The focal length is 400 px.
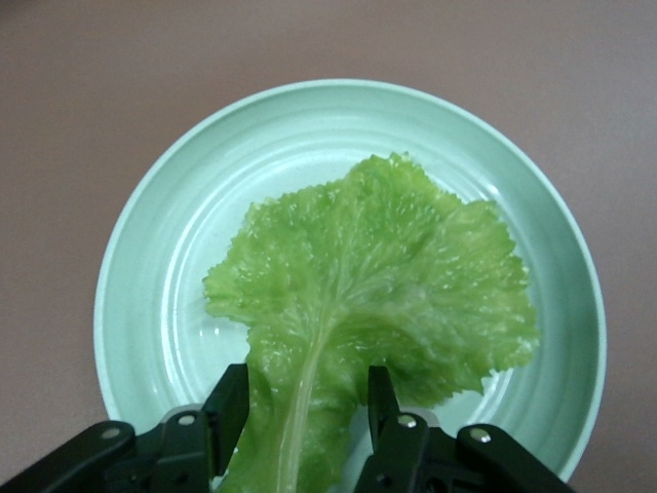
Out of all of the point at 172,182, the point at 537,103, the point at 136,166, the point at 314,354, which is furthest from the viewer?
the point at 537,103

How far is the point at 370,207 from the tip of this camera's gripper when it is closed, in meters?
0.085

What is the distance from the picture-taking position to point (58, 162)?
191 millimetres

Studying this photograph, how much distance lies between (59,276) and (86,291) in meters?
0.014

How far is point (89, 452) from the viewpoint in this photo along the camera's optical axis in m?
0.102

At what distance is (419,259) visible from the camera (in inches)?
6.23

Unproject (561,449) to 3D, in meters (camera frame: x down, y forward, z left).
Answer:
(0.072, 0.144, -0.084)

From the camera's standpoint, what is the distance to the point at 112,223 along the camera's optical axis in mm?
183

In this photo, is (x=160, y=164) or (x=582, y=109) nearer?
(x=160, y=164)

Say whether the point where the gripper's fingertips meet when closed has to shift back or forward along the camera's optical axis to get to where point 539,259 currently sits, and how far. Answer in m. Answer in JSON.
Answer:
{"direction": "forward", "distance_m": 0.020}

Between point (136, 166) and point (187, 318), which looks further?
point (136, 166)

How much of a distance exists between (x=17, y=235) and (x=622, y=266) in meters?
0.288

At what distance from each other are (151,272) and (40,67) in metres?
0.142

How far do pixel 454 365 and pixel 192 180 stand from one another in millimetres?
130

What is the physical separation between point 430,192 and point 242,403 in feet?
0.376

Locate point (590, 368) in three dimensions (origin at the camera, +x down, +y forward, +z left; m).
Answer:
(0.047, 0.159, -0.104)

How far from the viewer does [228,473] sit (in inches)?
5.24

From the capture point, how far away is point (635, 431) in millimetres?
171

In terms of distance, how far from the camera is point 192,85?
21.2 centimetres

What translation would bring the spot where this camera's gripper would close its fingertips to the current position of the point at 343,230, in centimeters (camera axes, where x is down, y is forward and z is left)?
(-7.1, 0.4, -1.5)

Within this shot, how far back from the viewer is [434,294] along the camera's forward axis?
0.493 ft

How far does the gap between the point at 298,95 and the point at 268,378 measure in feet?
0.410

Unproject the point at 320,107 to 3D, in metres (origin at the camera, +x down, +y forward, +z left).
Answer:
(-0.068, 0.189, 0.005)

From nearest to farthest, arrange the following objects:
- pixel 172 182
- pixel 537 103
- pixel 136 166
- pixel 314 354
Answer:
pixel 314 354 → pixel 172 182 → pixel 136 166 → pixel 537 103

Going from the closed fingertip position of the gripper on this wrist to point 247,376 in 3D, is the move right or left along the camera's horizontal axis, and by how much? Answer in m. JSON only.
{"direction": "left", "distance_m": 0.022}

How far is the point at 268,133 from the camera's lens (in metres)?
0.185

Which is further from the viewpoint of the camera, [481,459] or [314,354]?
[314,354]
